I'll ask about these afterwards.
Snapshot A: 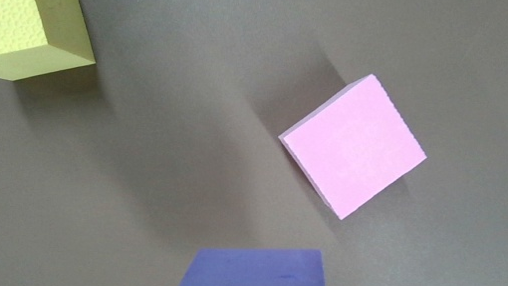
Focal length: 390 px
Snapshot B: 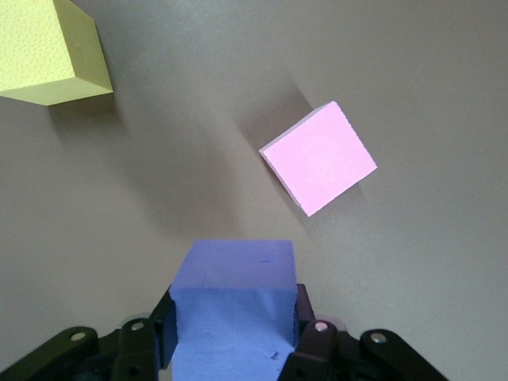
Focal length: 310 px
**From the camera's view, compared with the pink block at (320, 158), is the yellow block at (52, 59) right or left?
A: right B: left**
B

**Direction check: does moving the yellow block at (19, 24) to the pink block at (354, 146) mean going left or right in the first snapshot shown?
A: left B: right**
B

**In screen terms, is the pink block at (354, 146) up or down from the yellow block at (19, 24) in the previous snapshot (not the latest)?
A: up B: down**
B

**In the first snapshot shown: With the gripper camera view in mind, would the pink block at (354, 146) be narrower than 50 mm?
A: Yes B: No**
B

